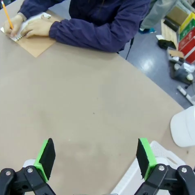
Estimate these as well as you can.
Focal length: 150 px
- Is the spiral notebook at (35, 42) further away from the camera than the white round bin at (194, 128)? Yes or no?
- Yes
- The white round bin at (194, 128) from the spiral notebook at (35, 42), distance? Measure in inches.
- About 25.2 inches
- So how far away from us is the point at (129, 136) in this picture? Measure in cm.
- About 45.7 centimeters
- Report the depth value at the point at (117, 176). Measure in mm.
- About 404 millimeters
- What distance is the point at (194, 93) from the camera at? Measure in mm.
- About 1741 millimeters
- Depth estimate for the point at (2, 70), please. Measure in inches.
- About 18.3 inches
